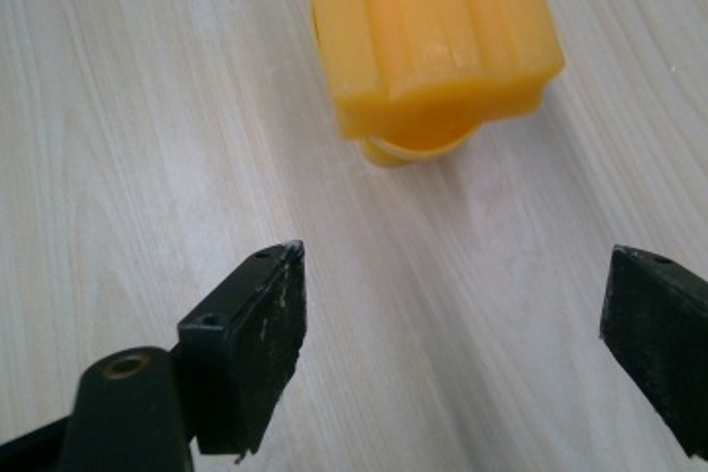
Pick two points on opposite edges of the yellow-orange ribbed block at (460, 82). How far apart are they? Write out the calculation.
Physical size: about 6.4 cm
Endpoints: (329, 82), (543, 82)
Size in pixels = 543 - 329 = 214 px
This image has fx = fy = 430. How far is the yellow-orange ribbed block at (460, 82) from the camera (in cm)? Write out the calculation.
Depth = focal length * physical size / size in pixels = 430 * 6.4 / 214 = 12.9 cm
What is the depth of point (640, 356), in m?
0.085
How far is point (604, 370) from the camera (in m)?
0.191
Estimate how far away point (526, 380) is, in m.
0.189
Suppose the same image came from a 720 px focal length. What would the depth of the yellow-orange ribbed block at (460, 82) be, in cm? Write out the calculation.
Depth = focal length * physical size / size in pixels = 720 * 6.4 / 214 = 21.5 cm
